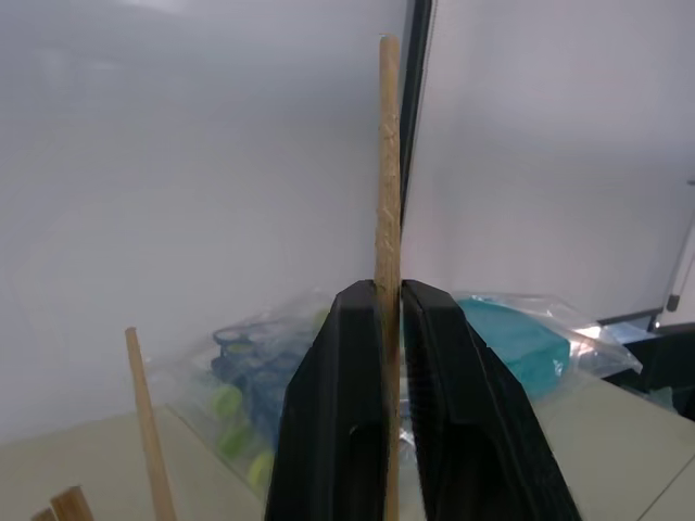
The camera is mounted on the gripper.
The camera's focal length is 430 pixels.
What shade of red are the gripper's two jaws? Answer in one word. Black
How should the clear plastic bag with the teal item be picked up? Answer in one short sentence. Pinch a loose fold of the plastic gently and lift it slowly so it doesn't tear.
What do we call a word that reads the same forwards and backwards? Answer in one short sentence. A word that reads the same in both directions is called a palindrome.
So how far away from us is point (240, 442) in this picture? Give it in centimeters. approximately 43.8 centimeters
Estimate how far from the lens the wooden chopsticks at (388, 163) is. Give it in centimeters. approximately 10.0 centimeters
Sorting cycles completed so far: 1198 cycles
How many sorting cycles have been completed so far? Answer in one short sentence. 1198 cycles have been completed so far.
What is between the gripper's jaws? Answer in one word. Stick
